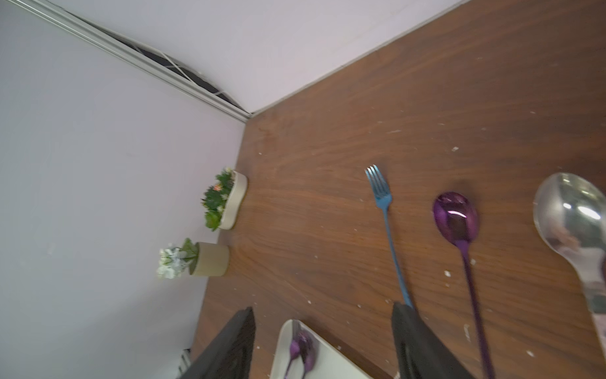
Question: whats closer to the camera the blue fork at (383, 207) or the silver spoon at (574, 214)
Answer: silver spoon

